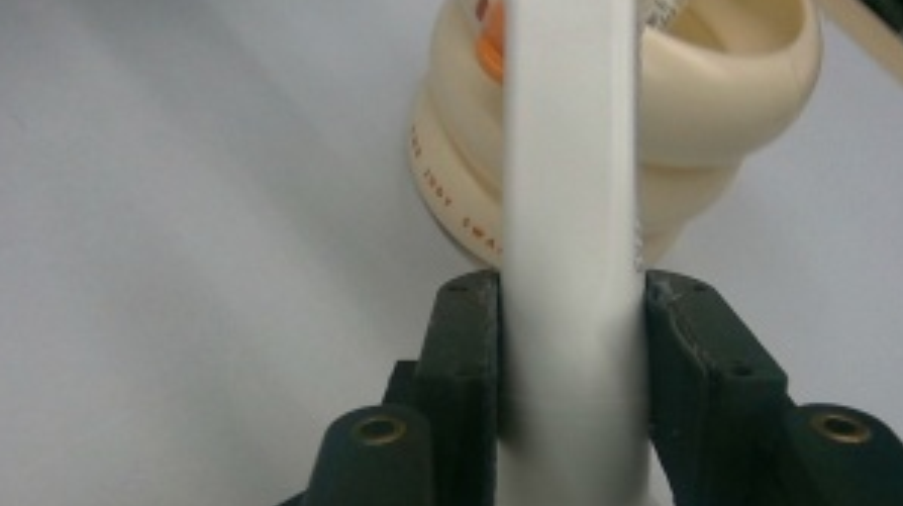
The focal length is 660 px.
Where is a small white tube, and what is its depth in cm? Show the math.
Pixel: (574, 401)
Edge pixels: (504, 230), (634, 230)
Apparent size = 634 − 504 = 130 px
Physical size ≈ 1.7 cm
Depth = focal length × physical size ÷ apparent size = 660 × 1.7 ÷ 130 = 8.6 cm
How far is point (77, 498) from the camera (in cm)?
15.1
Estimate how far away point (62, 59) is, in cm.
20.4
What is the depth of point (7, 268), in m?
0.169
